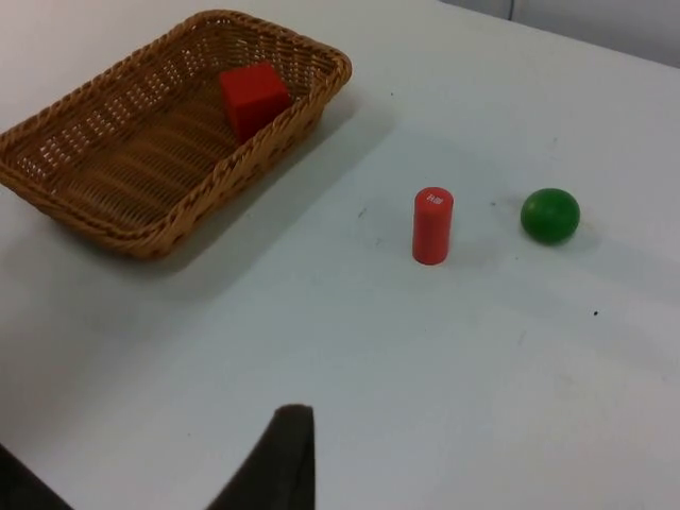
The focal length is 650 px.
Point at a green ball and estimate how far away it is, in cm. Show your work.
Position in the image: (550, 213)
Opposite edges: (524, 203), (575, 228)
Apparent size = sqrt((575 - 524)**2 + (228 - 203)**2) = 57 px
Real size ~ 4.4 cm
Depth = focal length * real size / apparent size = 650 * 4.4 / 57 = 50.2 cm
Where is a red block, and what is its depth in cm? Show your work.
Position in the image: (256, 95)
Opposite edges: (225, 110), (284, 84)
Apparent size = sqrt((284 - 225)**2 + (110 - 84)**2) = 64 px
Real size ~ 5.8 cm
Depth = focal length * real size / apparent size = 650 * 5.8 / 64 = 58.9 cm
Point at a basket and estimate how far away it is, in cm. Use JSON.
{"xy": [131, 159], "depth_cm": 60.8}
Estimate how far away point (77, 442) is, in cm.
43.1
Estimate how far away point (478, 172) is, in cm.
59.3
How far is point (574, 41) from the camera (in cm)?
73.2
